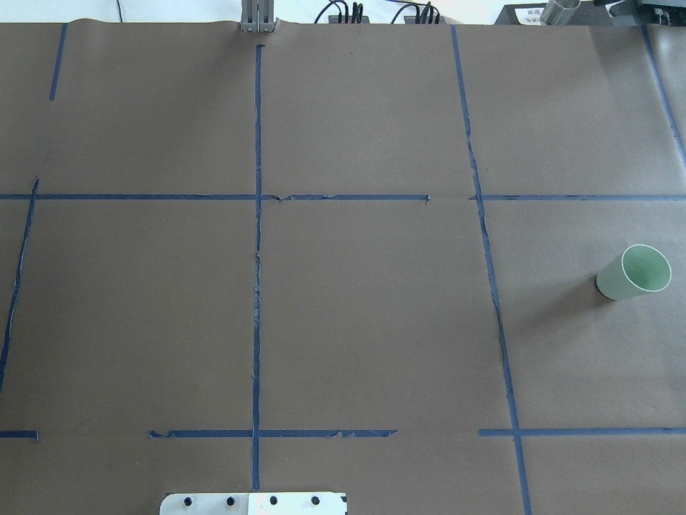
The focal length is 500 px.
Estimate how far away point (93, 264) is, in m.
0.853
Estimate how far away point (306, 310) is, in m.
0.828
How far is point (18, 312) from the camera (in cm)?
82.1
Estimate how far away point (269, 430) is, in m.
0.760
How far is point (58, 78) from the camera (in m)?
0.984
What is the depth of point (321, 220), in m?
0.889
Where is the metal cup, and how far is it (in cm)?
(558, 12), 106.8 cm
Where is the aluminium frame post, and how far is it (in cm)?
(257, 16), 98.9 cm
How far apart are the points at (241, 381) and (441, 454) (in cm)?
32.2
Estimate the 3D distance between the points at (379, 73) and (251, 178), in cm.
35.0
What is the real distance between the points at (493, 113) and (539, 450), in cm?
61.5
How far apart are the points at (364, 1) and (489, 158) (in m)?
0.543
